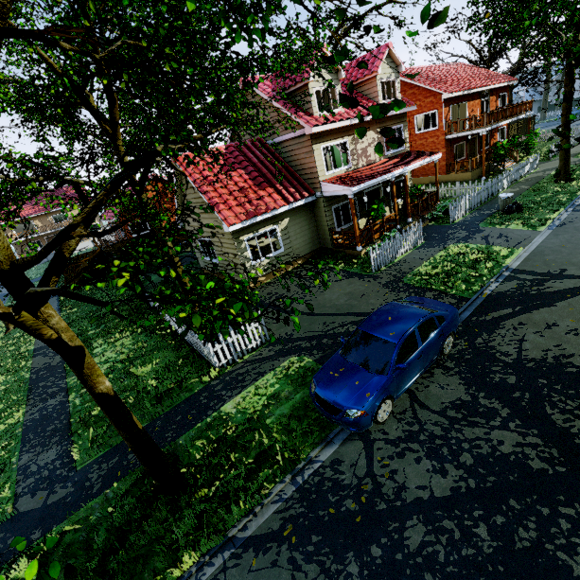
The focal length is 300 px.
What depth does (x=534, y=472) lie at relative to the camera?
5.04 metres

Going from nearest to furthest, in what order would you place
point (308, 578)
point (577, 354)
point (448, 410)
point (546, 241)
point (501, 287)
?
point (308, 578)
point (448, 410)
point (577, 354)
point (501, 287)
point (546, 241)

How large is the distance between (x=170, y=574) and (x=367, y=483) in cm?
354

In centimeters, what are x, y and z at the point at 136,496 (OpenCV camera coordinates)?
(-321, 432, 644)

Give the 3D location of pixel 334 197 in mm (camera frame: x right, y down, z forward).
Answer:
(2357, -4897, 15844)

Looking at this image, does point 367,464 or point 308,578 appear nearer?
point 308,578

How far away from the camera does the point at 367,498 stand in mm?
5345

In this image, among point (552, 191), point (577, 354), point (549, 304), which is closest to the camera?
point (577, 354)

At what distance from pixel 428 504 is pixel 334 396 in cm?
237

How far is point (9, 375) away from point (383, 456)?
610 inches

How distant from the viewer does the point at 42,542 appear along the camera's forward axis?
19.6 ft

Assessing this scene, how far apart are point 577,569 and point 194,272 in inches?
240

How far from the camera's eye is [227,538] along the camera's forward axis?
530cm

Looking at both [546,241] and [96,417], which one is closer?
[96,417]

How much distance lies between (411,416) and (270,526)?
351 cm

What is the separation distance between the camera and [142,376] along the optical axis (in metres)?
10.0

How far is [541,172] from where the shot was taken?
72.2 ft

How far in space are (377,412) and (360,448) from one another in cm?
80

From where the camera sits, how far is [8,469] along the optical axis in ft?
26.3

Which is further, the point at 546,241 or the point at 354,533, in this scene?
the point at 546,241

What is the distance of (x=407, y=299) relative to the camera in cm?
890

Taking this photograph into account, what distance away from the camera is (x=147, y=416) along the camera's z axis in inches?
330

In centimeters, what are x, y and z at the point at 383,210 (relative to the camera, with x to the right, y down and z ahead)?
(490, -417, 1569)
